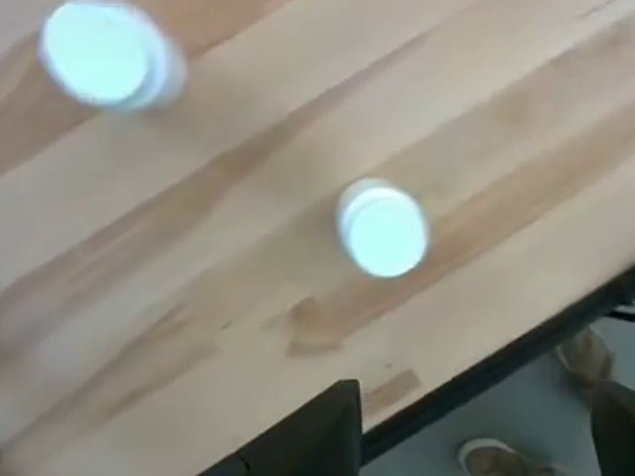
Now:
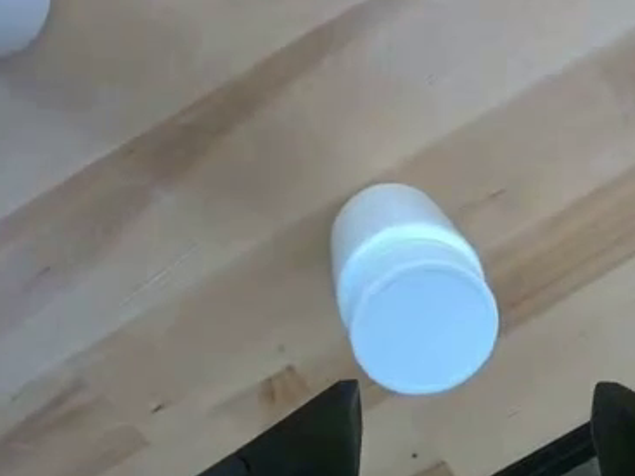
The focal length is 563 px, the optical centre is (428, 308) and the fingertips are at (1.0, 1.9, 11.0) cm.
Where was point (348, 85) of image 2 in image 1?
[343, 123]
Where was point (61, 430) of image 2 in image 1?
[166, 338]
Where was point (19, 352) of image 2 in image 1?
[145, 285]
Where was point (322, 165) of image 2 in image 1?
[328, 169]
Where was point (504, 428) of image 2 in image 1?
[452, 343]
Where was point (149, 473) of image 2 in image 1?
[217, 372]
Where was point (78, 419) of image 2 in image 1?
[176, 332]
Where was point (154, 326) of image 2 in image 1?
[227, 269]
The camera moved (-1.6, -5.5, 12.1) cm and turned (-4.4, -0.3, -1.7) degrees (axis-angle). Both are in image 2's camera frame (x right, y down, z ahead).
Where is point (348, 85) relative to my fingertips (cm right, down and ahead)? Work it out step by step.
Same point in image 1: (343, 123)
Lens distortion: small, but the point shifts too little to triangulate reliably
Estimated depth ≈ 17.1 cm
Right of the camera = (x − centre x) × depth / focal length = (348 − 428) × 17.1 / 563 = -2.4 cm
Down from the camera = (y − centre y) × depth / focal length = (85 − 308) × 17.1 / 563 = -6.8 cm
From the fingertips = (right, down, depth) − fingertips = (-2.4, -6.8, 17.1) − (1.0, 1.9, 11.0) = (-3.4, -8.7, 6.1) cm
Would closing now pinch that exact spot? no
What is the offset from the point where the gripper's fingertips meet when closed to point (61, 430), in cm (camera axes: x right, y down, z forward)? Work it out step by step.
Same point in image 1: (166, 338)
Lens distortion: small
Corrected for the turn = (166, 338) rotated by (4.4, 0.3, 1.7) degrees = (170, 287)
Disparity in y = 287 − 430 = -143 px
Pixels from centre = 287 − 308 = -21 px
Depth = (focal length × move down − pixels from centre × move ahead) / disparity = (563 × (-5.5) − (-21) × 12.1) / (-143) = (-3096.5 − (-254.1)) / (-143) = -2842.4 / (-143) = 19.9 cm
Right of the camera ≈ -13.2 cm
Down from the camera ≈ 4.4 cm
From the fingertips = (right, down, depth) − fingertips = (-13.2, 4.4, 19.9) − (1.0, 1.9, 11.0) = (-14.2, 2.5, 8.9) cm
Would closing now pinch that exact spot? no
